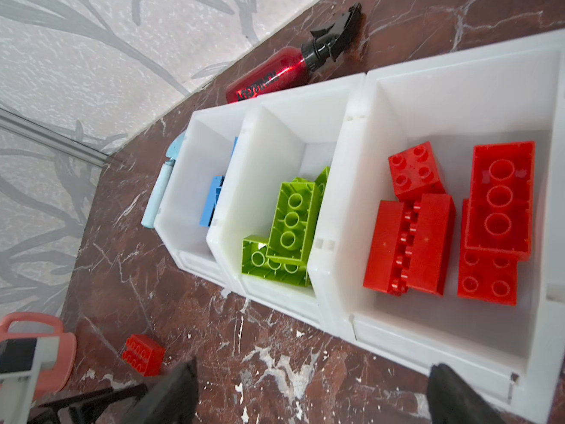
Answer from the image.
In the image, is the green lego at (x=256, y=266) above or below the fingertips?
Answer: above
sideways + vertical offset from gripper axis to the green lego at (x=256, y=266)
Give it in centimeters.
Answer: left: 4.6 cm and down: 8.1 cm
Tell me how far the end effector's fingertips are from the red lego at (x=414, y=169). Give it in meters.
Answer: 0.160 m
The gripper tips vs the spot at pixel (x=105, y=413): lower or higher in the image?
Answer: higher
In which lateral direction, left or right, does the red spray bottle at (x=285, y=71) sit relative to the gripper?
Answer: left
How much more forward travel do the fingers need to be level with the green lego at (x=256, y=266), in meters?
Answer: 0.163 m
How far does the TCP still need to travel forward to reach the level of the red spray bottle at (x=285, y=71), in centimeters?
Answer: 32.0 cm
